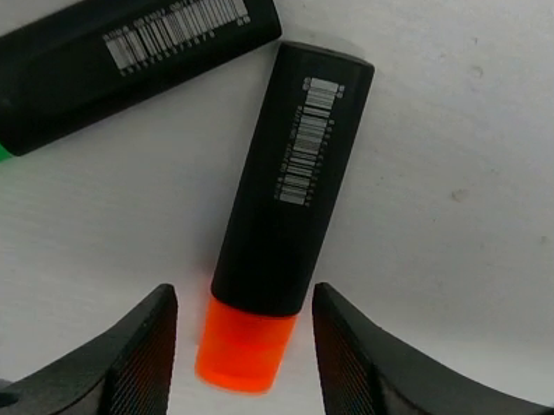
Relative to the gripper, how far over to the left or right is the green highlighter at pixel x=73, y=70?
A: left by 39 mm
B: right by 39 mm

A

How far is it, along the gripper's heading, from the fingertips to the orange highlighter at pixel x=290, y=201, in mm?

12 mm.

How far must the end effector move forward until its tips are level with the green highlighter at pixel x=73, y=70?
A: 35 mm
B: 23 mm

B

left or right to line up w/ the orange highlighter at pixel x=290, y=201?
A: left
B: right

B

